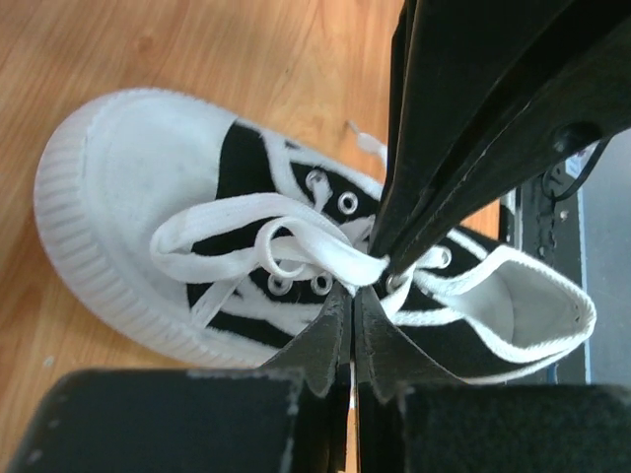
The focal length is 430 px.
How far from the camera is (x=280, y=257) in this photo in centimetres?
13.1

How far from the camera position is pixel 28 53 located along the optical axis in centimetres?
16.8

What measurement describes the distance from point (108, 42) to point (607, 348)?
45.9 cm

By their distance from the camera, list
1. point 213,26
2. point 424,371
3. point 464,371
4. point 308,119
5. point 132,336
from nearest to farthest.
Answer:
point 424,371
point 132,336
point 464,371
point 213,26
point 308,119

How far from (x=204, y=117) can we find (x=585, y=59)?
12.5cm

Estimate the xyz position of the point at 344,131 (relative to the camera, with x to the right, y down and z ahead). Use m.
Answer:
(0.017, -0.061, 0.248)

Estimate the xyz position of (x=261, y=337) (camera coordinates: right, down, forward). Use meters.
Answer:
(-0.019, 0.036, 0.155)

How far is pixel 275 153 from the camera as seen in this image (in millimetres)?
163

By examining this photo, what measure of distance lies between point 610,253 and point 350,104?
1.165 feet

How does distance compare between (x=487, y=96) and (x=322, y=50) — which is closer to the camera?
(x=487, y=96)

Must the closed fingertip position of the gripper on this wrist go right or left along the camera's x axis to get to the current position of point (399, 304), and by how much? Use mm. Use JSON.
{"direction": "right", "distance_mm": 19}

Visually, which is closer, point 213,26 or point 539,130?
point 539,130

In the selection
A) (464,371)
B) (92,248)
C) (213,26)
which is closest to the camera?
(92,248)

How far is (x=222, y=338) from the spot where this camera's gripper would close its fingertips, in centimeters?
4.8

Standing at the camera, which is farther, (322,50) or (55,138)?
(322,50)

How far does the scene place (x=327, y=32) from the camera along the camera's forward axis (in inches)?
10.07

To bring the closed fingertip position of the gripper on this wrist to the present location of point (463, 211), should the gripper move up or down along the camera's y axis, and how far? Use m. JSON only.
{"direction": "up", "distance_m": 0.026}

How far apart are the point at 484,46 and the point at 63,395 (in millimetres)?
74

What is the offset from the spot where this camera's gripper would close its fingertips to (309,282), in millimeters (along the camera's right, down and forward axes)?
(-16, -2, 11)

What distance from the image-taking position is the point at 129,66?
0.615 feet

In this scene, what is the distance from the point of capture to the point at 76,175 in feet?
0.437

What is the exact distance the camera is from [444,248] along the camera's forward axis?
0.171m

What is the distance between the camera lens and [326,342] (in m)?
0.092

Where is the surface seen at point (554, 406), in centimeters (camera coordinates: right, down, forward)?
(1.8, 1.3, 3.1)

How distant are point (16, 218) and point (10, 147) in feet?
0.084

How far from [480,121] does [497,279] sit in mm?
161

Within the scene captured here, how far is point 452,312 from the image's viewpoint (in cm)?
16.8
